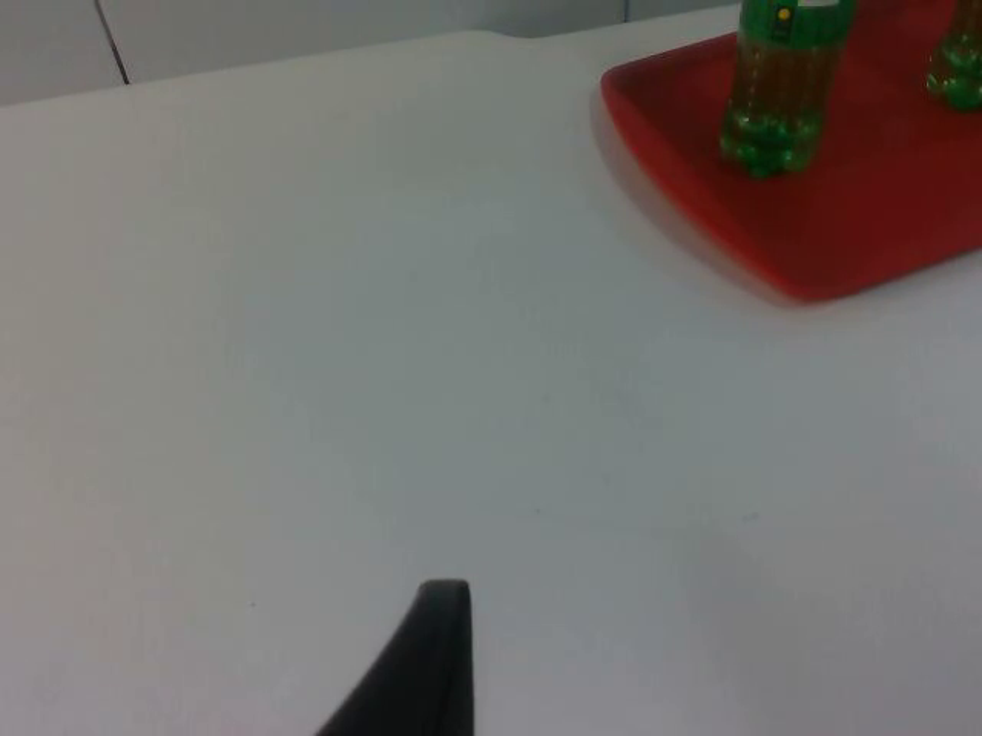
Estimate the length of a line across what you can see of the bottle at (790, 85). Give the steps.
Actual size ~ 5.5 cm
Edges: (735, 77), (827, 91)
Apparent size = sqrt((827 - 735)**2 + (91 - 77)**2) = 93 px
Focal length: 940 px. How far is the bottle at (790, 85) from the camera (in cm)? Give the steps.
Depth = focal length * actual size / apparent size = 940 * 5.5 / 93 = 55.6 cm
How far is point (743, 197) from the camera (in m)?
0.604
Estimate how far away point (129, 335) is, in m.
0.540
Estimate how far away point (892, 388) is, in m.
0.503
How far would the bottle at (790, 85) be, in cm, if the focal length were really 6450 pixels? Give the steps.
Depth = focal length * actual size / apparent size = 6450 * 5.5 / 93 = 381.5 cm
